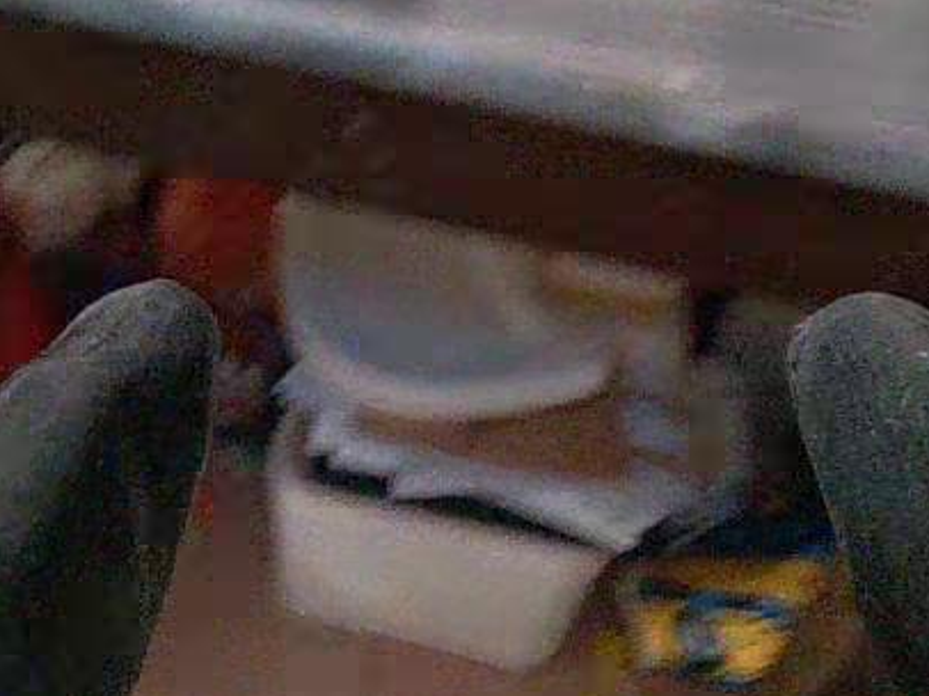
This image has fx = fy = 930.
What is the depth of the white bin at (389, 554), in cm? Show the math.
Real span ≈ 31.1 cm
Edges: (270, 501), (566, 634)
Span in pixels = √((566 - 270)² + (634 - 501)²) = 325 px
Distance = focal length × real span / span in pixels = 930 × 31.1 / 325 = 89.0 cm
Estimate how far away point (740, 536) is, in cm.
88.5
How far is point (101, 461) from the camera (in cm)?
7.2
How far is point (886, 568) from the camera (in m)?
0.082
